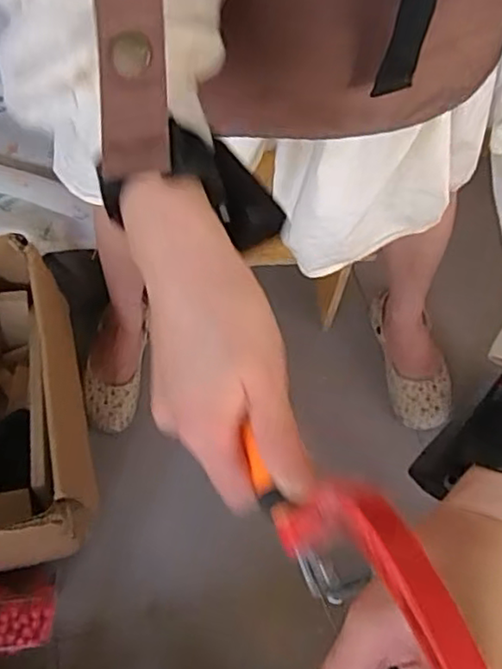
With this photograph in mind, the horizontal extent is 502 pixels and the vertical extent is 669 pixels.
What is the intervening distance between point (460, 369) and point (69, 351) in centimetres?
64.3

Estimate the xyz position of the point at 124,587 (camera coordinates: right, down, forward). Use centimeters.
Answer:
(-18.4, 35.8, 89.2)

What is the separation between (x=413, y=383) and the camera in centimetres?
103.4

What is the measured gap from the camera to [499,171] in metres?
0.327

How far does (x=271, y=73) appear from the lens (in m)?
0.449

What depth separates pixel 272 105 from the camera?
0.470m

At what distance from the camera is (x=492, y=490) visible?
260mm

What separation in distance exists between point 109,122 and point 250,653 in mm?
806

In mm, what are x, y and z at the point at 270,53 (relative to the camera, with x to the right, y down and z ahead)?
(11, -193, 436)

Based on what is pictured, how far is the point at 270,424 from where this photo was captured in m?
0.281

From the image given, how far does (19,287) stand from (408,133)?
2.007 ft

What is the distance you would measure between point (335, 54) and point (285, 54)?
34 millimetres

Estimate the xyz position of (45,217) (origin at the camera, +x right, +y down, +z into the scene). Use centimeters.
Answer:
(-30.5, -17.2, 89.9)

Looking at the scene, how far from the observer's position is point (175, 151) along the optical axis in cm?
27.5

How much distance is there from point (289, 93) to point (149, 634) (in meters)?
0.733

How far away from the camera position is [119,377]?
1.000 meters

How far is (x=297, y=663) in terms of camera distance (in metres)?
0.869
